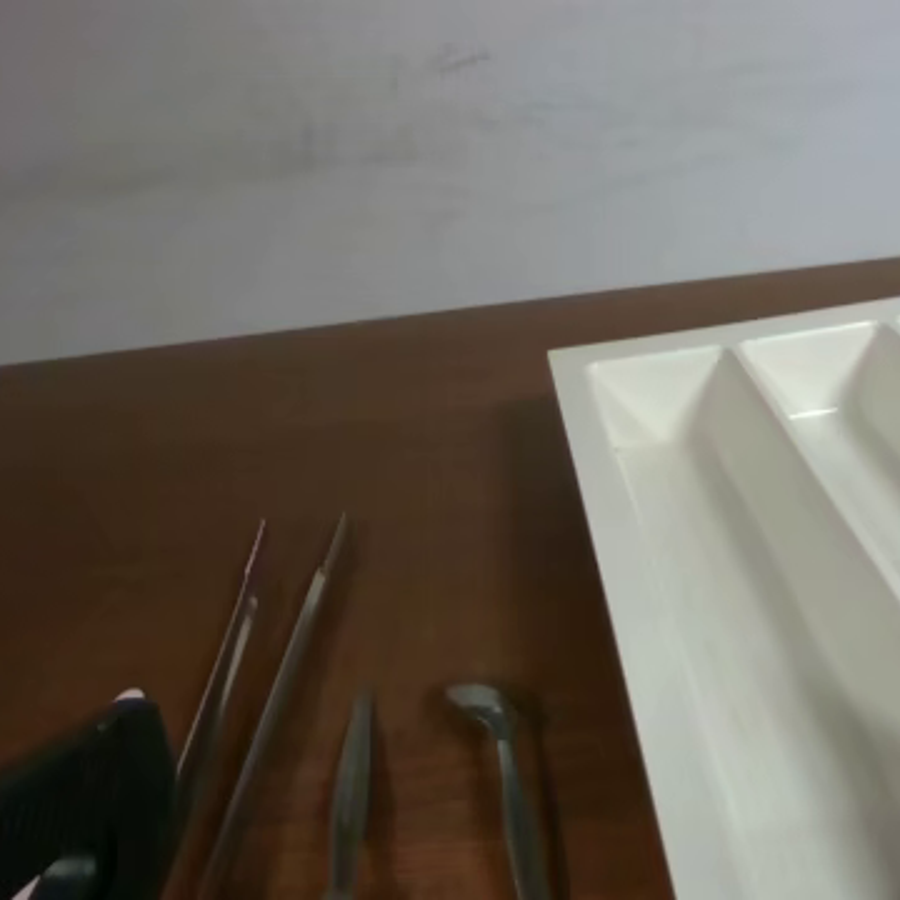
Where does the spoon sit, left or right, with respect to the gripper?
left
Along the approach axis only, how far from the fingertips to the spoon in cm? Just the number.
15.9
